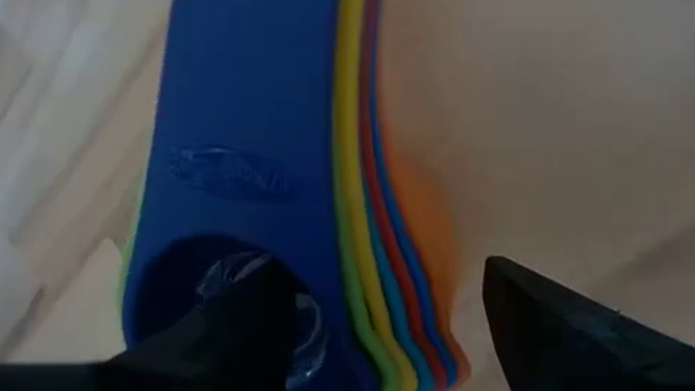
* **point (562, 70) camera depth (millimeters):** 125
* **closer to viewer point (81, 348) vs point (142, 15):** point (142, 15)
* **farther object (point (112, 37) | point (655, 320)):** point (112, 37)
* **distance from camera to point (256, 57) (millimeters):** 100
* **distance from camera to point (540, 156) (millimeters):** 132
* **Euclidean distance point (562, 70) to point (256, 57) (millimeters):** 81
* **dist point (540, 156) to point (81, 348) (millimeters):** 211
